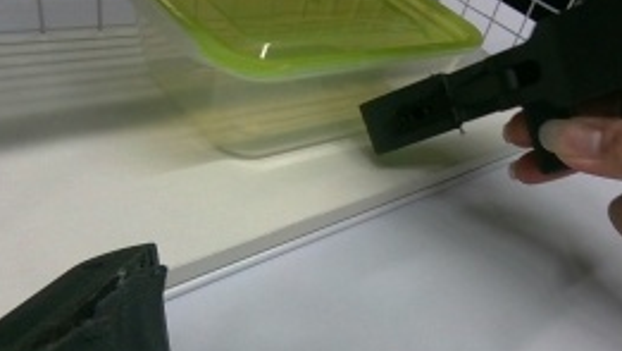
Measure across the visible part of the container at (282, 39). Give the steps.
True size ≈ 14.0 cm
Opposite edges: (148, 59), (456, 59)
Size in the image = 456 − 148 = 308 px
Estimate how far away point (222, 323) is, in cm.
17.5
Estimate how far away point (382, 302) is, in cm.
20.3
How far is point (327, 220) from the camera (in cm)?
21.4
